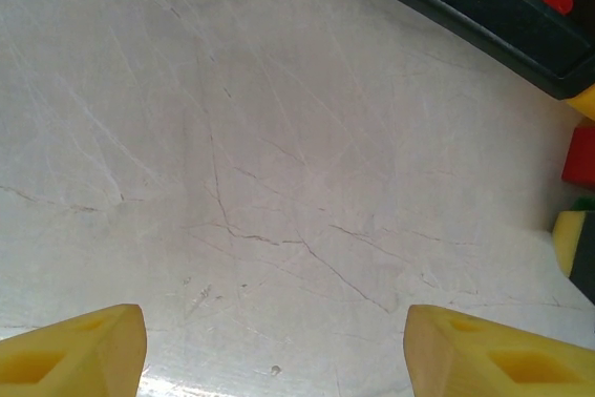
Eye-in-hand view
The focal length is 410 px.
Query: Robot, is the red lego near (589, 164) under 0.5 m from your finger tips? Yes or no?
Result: yes
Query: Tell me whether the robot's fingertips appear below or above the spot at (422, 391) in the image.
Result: above
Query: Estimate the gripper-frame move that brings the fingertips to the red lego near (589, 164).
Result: right by 0.177 m; down by 0.024 m; forward by 0.138 m
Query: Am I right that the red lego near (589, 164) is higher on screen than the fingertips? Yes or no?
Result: yes
